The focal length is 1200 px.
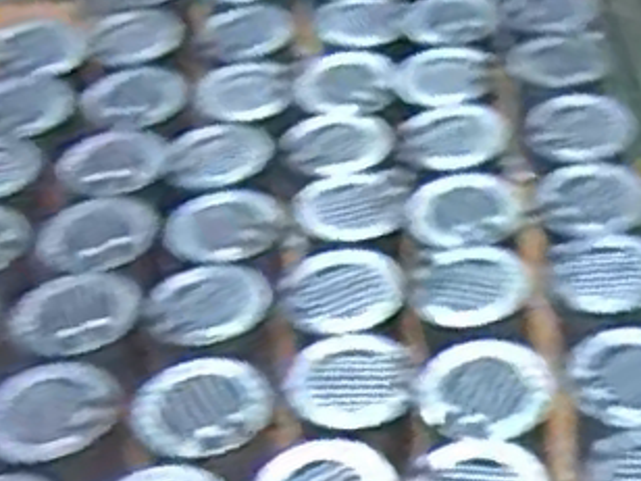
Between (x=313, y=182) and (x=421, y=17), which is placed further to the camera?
(x=421, y=17)

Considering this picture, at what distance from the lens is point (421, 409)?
81.2 cm

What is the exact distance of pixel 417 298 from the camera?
892 mm

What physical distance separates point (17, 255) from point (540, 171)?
43.1 cm

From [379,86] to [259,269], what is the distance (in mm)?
242

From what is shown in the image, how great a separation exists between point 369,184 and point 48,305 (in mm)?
278

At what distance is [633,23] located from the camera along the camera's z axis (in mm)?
1048

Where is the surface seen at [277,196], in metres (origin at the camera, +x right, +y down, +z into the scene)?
(-0.035, -0.037, 1.041)

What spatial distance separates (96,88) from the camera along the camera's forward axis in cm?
113.7

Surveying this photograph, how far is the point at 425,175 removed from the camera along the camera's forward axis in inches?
40.05

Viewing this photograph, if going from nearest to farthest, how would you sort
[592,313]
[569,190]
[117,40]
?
[592,313], [569,190], [117,40]

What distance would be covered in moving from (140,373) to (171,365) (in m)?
0.03

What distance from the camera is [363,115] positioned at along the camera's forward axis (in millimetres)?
1080

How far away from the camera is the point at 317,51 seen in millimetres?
1198

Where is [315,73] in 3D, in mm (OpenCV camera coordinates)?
(-3, -151, 1107)

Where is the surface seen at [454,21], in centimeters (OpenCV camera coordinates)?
(12.9, -20.9, 114.7)

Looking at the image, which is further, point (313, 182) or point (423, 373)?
point (313, 182)

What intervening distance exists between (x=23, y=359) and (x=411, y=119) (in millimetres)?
392

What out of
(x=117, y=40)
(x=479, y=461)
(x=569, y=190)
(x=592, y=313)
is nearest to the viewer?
(x=479, y=461)

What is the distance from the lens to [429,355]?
33.95 inches

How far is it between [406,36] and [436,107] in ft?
0.39

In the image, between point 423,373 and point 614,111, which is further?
point 614,111

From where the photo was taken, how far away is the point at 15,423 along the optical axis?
85.4 centimetres
